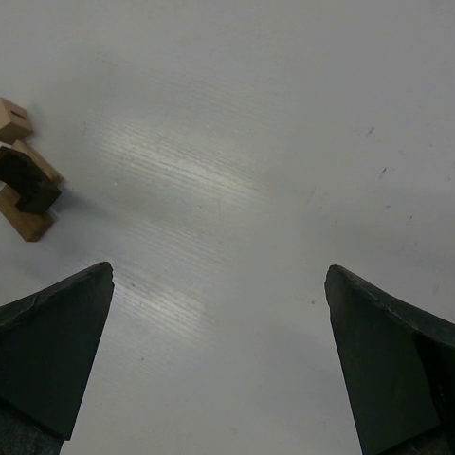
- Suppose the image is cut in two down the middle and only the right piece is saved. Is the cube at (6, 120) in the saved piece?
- No.
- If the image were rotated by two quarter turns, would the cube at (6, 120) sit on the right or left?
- Right.
